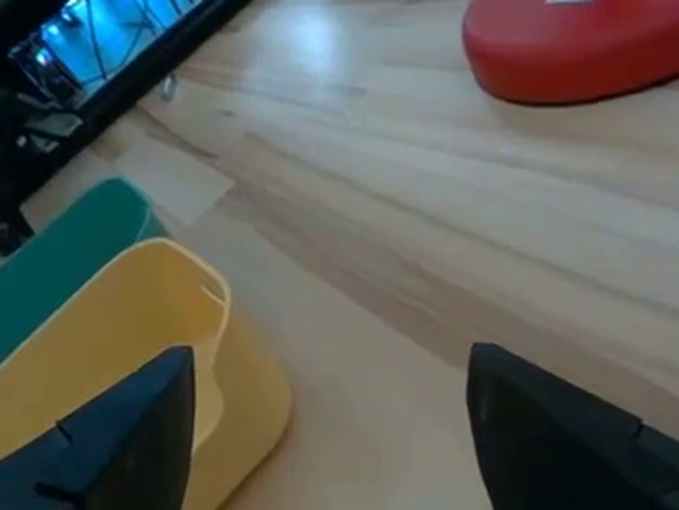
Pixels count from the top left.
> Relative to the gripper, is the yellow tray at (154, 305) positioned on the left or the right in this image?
left
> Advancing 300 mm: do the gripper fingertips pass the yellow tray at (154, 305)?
yes
